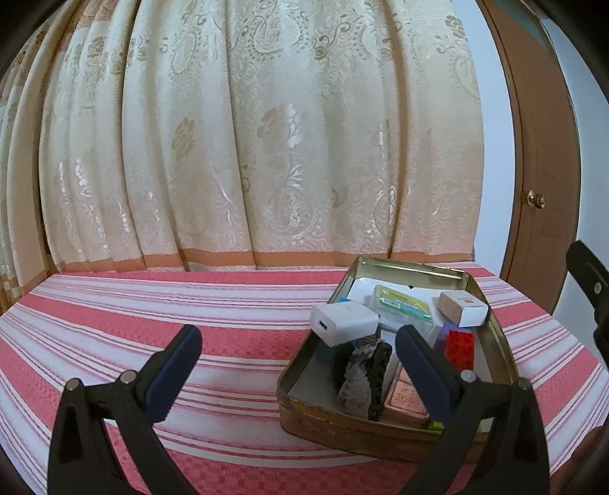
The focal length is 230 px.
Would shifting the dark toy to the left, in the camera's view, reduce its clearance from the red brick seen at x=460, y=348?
No
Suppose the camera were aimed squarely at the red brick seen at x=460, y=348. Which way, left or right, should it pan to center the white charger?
Left
